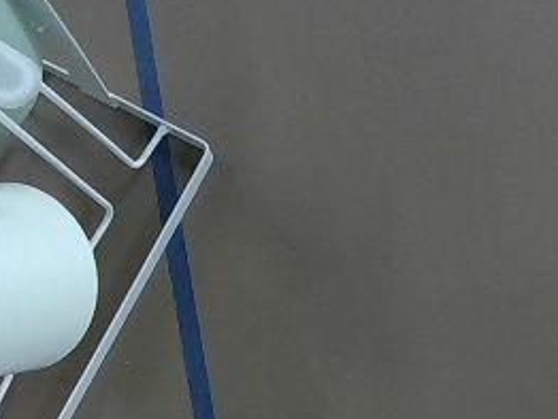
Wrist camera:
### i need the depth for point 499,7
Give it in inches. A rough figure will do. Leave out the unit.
20

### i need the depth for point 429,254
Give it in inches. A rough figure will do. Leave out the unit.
19

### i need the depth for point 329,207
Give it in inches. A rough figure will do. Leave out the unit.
19

